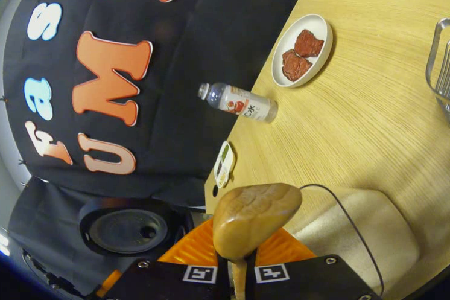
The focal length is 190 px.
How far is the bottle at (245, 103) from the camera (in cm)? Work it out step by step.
Real span ≈ 19.1 cm
Edge pixels: (199, 89), (275, 113)
Apparent span = sqrt((275 - 199)^2 + (113 - 89)^2) = 80 px
Distance from the camera = focal length * real span / apparent span = 190 * 19.1 / 80 = 45.4 cm
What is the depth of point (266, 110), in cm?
45.0
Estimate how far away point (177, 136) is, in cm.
81.3
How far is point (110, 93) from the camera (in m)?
0.622
